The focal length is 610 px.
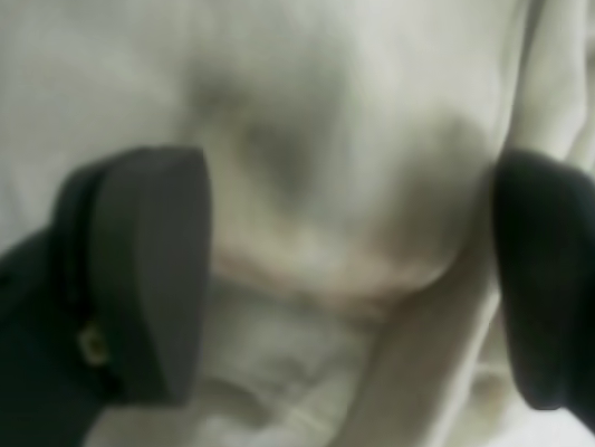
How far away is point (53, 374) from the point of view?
83 mm

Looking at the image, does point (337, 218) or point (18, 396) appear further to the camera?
point (337, 218)

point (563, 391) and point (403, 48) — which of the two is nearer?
point (563, 391)

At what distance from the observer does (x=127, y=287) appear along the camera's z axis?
0.082 m

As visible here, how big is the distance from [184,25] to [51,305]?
0.082 m

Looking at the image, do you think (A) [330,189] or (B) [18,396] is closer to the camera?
(B) [18,396]

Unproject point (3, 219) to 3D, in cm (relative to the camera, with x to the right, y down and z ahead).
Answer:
(-7.3, -0.1, 16.0)

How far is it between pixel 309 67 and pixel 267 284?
0.046 metres

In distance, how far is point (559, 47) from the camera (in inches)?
4.92

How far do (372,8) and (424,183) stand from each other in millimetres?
38

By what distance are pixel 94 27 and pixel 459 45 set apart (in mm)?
85

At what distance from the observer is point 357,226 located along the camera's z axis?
5.00 inches

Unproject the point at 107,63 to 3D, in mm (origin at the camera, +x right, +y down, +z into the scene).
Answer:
(-44, -38, 149)

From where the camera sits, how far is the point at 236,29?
0.136 meters

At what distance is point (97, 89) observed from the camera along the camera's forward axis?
0.150 m

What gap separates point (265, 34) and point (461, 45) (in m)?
0.042

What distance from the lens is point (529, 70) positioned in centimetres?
12.7

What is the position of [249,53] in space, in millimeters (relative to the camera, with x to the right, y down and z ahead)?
(-10, -37, 136)

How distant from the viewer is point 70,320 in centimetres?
8.5

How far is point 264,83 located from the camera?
0.135 m

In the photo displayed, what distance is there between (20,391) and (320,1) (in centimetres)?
9.3
